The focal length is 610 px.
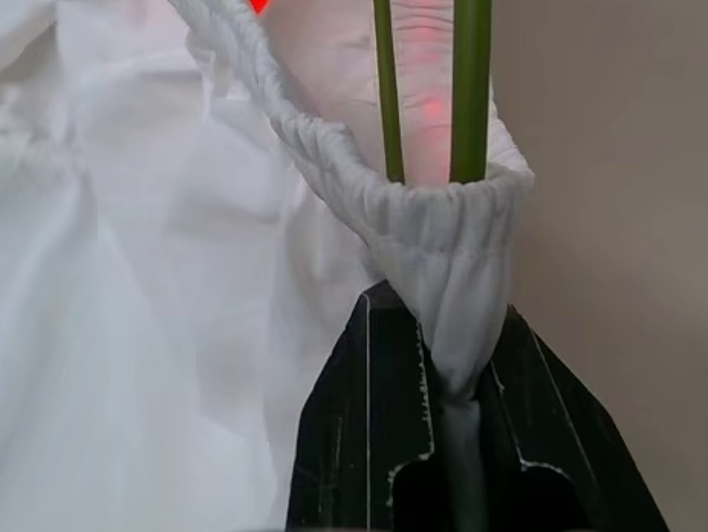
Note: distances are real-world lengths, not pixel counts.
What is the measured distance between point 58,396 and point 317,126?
0.169 meters

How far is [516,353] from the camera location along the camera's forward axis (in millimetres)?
66

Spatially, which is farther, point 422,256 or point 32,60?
point 32,60

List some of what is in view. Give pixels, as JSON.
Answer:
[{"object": "wire hanger", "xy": [473, 43]}]

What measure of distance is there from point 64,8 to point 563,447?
0.766 feet

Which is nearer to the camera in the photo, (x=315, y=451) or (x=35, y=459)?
(x=315, y=451)

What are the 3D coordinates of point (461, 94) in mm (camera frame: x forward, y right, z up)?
(67, 12, 19)

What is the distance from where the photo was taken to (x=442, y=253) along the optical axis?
6.3 cm

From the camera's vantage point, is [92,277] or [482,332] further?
[92,277]

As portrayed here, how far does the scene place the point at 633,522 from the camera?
56 mm

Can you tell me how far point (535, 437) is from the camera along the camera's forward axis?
0.197ft

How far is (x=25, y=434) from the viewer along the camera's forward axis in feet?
0.647

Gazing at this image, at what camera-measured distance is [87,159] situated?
0.223 metres

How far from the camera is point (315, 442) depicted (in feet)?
0.202

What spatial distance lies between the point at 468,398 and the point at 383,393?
0.42 inches

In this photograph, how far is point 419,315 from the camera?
6.7 cm

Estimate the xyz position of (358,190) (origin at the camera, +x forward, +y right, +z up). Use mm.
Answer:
(66, 1, 8)
